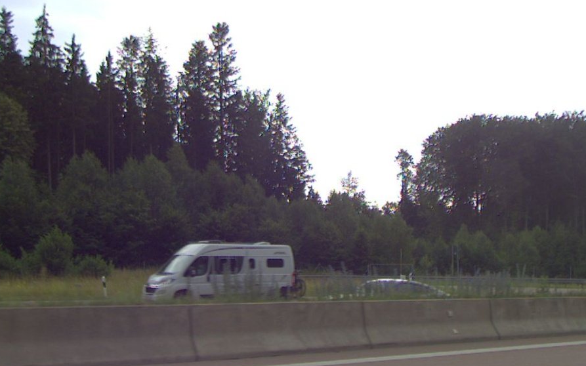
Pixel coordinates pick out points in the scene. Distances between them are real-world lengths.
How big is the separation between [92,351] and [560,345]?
8.23m

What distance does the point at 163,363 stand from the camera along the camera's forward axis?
8641mm

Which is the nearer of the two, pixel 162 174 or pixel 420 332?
pixel 420 332

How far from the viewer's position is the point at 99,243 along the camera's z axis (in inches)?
2173

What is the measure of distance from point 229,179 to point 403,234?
22323mm

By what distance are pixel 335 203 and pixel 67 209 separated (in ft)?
108

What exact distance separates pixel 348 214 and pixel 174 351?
6774 centimetres

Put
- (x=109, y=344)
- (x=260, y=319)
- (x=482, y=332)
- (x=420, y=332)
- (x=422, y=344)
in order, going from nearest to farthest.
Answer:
1. (x=109, y=344)
2. (x=260, y=319)
3. (x=422, y=344)
4. (x=420, y=332)
5. (x=482, y=332)

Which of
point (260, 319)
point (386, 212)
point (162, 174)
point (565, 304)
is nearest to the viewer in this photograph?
point (260, 319)

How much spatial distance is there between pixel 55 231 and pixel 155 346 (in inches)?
1490

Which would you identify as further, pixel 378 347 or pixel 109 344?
pixel 378 347

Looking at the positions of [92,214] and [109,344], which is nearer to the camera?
[109,344]

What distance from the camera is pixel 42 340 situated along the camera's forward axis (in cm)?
822

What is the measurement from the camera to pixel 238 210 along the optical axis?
6250 cm

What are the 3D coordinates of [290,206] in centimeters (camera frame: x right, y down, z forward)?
(-44, 270, 7626)

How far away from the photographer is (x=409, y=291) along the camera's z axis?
1290cm

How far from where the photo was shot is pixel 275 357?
956cm

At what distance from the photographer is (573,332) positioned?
1426cm

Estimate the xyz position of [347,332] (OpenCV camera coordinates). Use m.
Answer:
(0.94, 2.52, 11.30)

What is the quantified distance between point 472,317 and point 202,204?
181 ft

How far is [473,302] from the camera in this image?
13567 mm

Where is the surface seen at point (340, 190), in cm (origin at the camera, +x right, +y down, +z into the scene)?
(550, 96, 7783)

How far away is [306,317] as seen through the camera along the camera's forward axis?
10.9 m
